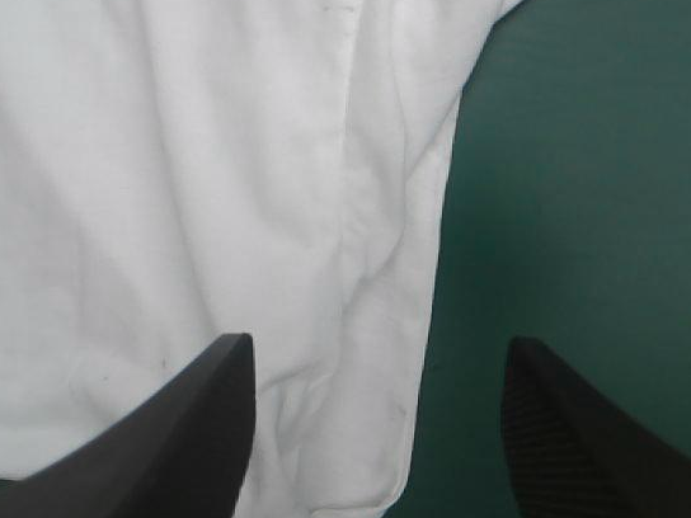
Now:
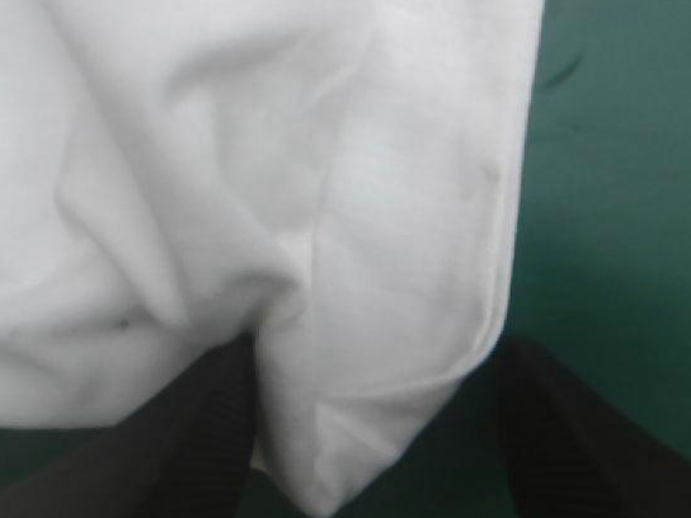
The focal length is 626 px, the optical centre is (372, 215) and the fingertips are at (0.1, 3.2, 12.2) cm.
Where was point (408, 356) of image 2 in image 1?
[361, 494]
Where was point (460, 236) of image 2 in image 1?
[388, 437]
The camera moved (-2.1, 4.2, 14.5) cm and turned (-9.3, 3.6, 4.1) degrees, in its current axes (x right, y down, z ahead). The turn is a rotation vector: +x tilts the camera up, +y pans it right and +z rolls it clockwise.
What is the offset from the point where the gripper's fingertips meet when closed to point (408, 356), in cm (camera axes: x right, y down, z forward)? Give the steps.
Match in image 1: (361, 494)
Lens distortion: small
With the camera's turn undone = (361, 494) rotated by (9.3, -3.6, -4.1) degrees = (339, 381)
Parallax in x = 339 - 408 = -69 px
Pixels from centre = 339 - 372 = -33 px
Depth = (focal length * move right - pixels from centre * move ahead) / parallax = (626 * (-2.1) - (-33) * 14.5) / (-69) = (-1314.6 - (-478.5)) / (-69) = -836.1 / (-69) = 12.1 cm
Right of the camera = (x - centre x) * depth / focal length = (408 - 372) * 12.1 / 626 = 0.7 cm
Down from the camera = (y - centre y) * depth / focal length = (356 - 215) * 12.1 / 626 = 2.7 cm
From the fingertips = (right, down, depth) - fingertips = (0.7, 2.7, 12.1) - (0.1, 3.2, 12.2) = (0.6, -0.5, -0.1) cm
Between the fingers? yes
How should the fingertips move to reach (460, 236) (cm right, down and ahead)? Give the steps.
Match in image 1: (388, 437)
Lens distortion: small
With the camera's turn undone = (388, 437) rotated by (9.3, -3.6, -4.1) degrees = (360, 328)
Parallax in x = 360 - 460 = -100 px
Pixels from centre = 360 - 372 = -12 px
Depth = (focal length * move right - pixels from centre * move ahead) / parallax = (626 * (-2.1) - (-12) * 14.5) / (-100) = (-1314.6 - (-174)) / (-100) = -1140.6 / (-100) = 11.4 cm
Right of the camera = (x - centre x) * depth / focal length = (460 - 372) * 11.4 / 626 = 1.6 cm
Down from the camera = (y - centre y) * depth / focal length = (236 - 215) * 11.4 / 626 = 0.4 cm
From the fingertips = (right, down, depth) - fingertips = (1.6, 0.4, 11.4) - (0.1, 3.2, 12.2) = (1.5, -2.8, -0.8) cm
Between the fingers? no
